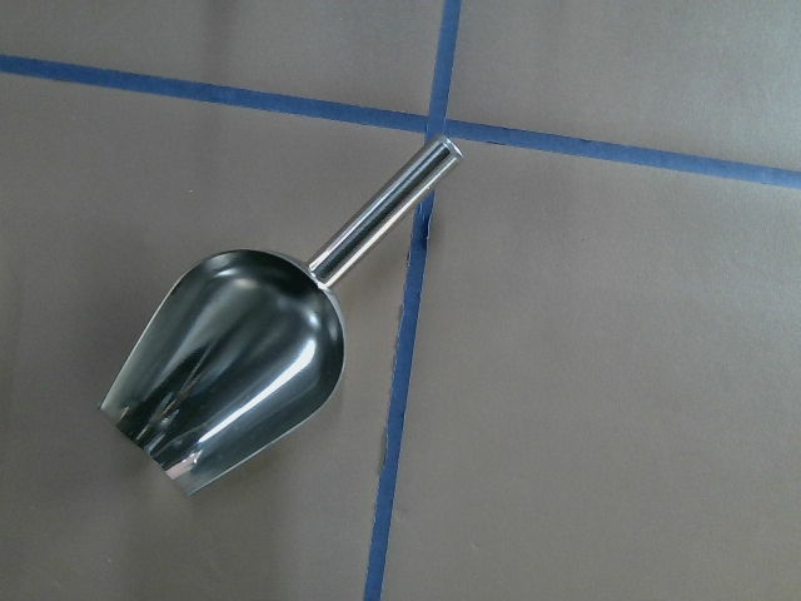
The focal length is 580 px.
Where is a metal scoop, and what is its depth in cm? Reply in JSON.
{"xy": [237, 363], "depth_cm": 30.4}
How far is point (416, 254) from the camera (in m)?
0.337
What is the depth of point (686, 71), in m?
0.343
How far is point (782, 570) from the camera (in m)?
0.358
